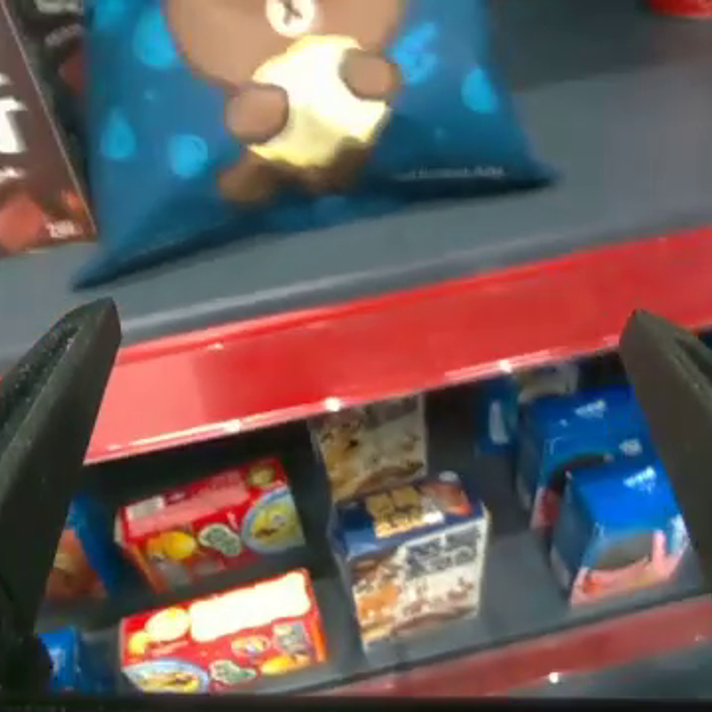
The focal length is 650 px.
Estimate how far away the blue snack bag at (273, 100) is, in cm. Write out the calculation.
Real size ≈ 15.4 cm
Edge pixels: (87, 143), (490, 52)
Size in the image = √((490 - 87)² + (143 - 52)²) = 413 px
Distance from the camera = focal length · real size / size in the image = 650 · 15.4 / 413 = 24.2 cm
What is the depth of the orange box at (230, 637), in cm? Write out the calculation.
Real size ≈ 14.8 cm
Edge pixels: (121, 668), (319, 613)
Size in the image = √((319 - 121)² + (668 - 613)²) = 205 px
Distance from the camera = focal length · real size / size in the image = 650 · 14.8 / 205 = 46.9 cm
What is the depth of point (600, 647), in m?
0.552
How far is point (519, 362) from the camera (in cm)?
25.6
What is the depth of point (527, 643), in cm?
54.0
